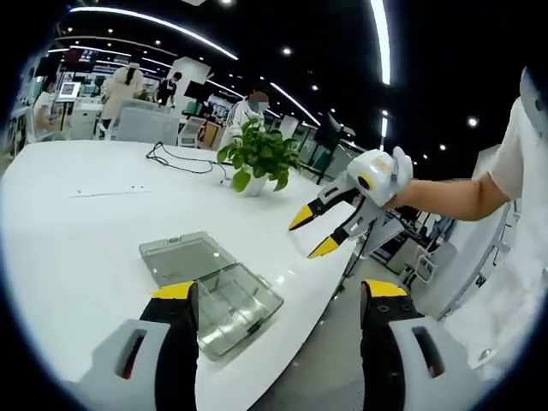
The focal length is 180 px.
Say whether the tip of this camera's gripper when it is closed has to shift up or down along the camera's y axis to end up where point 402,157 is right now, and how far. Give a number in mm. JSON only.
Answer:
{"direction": "up", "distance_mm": 118}

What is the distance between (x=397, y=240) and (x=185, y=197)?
3219 mm

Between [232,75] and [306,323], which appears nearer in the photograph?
[306,323]

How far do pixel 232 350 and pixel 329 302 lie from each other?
271 millimetres

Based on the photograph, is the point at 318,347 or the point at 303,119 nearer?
the point at 318,347

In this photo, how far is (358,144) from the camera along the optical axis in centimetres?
530.1

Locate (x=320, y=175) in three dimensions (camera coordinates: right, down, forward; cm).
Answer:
(51.8, -36.1, 214.5)

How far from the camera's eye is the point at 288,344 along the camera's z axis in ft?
0.788

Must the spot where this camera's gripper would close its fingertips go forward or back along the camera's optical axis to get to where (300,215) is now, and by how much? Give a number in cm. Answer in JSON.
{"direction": "forward", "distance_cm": 16.0}

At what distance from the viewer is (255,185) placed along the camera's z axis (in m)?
0.758

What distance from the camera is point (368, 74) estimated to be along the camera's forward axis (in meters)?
2.480

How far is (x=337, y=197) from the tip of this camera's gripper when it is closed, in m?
0.191

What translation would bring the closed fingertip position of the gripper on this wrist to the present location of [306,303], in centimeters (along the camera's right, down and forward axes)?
(5.8, 16.0, 23.6)

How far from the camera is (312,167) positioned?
7.017ft

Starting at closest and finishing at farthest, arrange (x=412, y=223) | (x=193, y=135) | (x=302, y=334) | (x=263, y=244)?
(x=302, y=334) → (x=263, y=244) → (x=193, y=135) → (x=412, y=223)

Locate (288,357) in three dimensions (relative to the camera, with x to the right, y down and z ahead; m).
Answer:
(0.017, 0.250, 0.215)

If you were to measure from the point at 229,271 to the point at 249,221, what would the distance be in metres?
0.280

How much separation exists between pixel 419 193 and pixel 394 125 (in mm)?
4777

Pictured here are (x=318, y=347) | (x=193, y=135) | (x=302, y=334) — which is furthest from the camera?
(x=193, y=135)

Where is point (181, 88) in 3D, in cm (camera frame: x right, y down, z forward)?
(-281.3, -338.8, 390.7)

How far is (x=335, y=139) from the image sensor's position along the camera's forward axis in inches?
82.09

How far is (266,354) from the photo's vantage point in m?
0.210

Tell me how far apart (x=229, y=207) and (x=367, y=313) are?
1.877 ft

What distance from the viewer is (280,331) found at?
10.29 inches

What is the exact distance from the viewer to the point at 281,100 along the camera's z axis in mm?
5169

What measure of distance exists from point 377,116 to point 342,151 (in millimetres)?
1813

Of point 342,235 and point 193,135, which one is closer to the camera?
point 342,235
